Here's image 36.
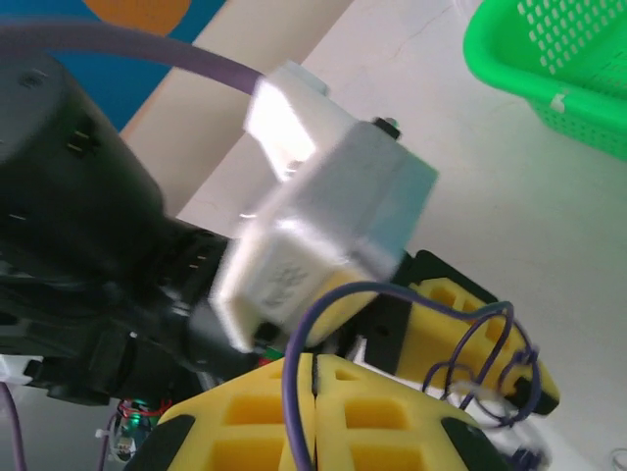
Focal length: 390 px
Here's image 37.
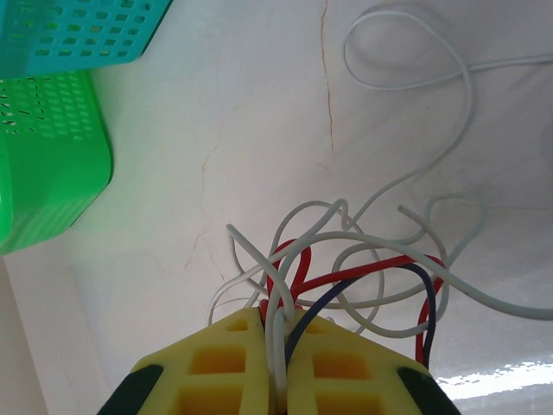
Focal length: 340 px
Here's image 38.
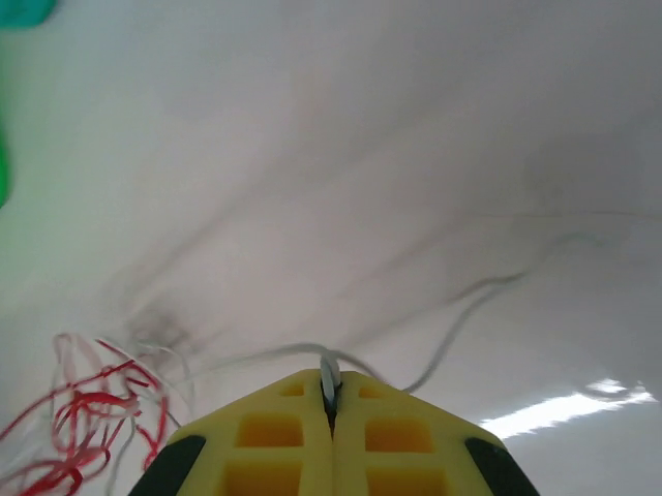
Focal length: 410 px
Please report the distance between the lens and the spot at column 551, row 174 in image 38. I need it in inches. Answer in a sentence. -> Looking through the camera, the spot at column 551, row 174 in image 38 is about 4.6 in away.
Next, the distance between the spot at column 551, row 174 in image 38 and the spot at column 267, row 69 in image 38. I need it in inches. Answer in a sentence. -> The Euclidean distance from the spot at column 551, row 174 in image 38 to the spot at column 267, row 69 in image 38 measures 4.3 in.
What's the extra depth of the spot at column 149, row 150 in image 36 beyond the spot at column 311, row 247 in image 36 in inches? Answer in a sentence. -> Behind the spot at column 311, row 247 in image 36, at a greater camera distance, sits the spot at column 149, row 150 in image 36, by 20.6 in.
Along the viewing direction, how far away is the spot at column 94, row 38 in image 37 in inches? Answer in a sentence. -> The camera depth at the spot at column 94, row 38 in image 37 is 8.4 in.
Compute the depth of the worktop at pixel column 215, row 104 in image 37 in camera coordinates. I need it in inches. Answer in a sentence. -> The camera depth at the worktop at pixel column 215, row 104 in image 37 is 8.5 in.
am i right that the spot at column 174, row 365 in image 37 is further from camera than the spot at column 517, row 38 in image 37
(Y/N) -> N
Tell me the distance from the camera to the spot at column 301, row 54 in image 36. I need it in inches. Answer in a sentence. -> The distance from the camera to the spot at column 301, row 54 in image 36 comes out to 25.7 in.
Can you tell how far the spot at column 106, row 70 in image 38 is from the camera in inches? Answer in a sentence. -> In camera coordinates, the spot at column 106, row 70 in image 38 has a depth of 8.1 in.
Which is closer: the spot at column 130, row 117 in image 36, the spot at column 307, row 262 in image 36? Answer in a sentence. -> Out of the spot at column 130, row 117 in image 36 and the spot at column 307, row 262 in image 36, closest to the camera is the spot at column 307, row 262 in image 36.
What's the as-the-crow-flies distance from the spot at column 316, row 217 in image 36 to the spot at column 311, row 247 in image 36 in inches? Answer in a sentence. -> A straight line from the spot at column 316, row 217 in image 36 to the spot at column 311, row 247 in image 36 would be 0.3 in long.
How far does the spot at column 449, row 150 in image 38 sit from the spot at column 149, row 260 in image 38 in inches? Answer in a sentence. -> The distance separating the spot at column 149, row 260 in image 38 and the spot at column 449, row 150 in image 38 is roughly 6.3 in.
